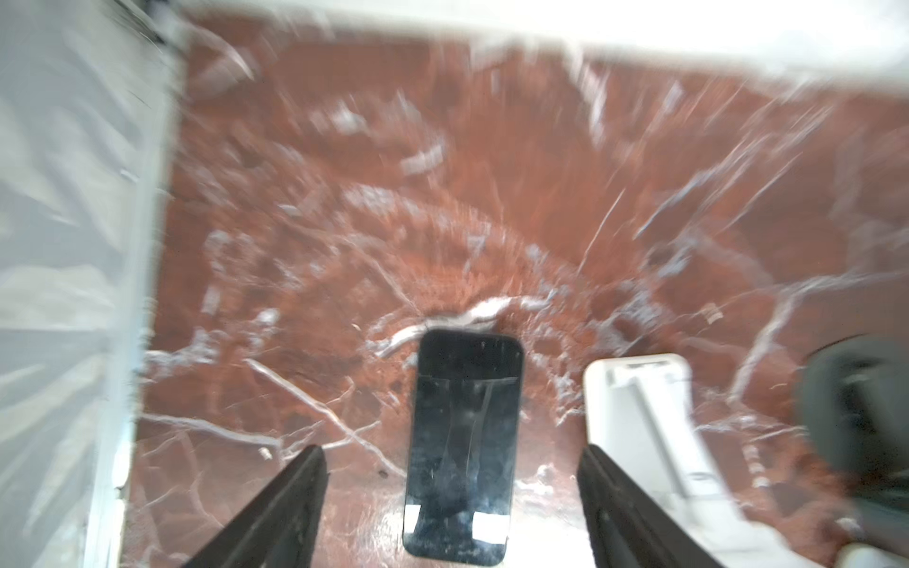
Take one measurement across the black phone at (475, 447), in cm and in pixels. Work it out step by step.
Physical span ≈ 7.0 cm
Edges: (411, 442), (515, 451)
Span in the image = √((515 - 411)² + (451 - 442)²) = 104 px
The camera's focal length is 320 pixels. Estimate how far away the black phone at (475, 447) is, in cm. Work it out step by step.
Distance = focal length · physical span / span in the image = 320 · 7.0 / 104 = 21.5 cm
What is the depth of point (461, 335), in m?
0.214
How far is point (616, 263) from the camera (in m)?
0.220
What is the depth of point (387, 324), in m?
0.224
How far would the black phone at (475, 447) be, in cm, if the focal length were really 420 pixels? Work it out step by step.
Distance = focal length · physical span / span in the image = 420 · 7.0 / 104 = 28.3 cm
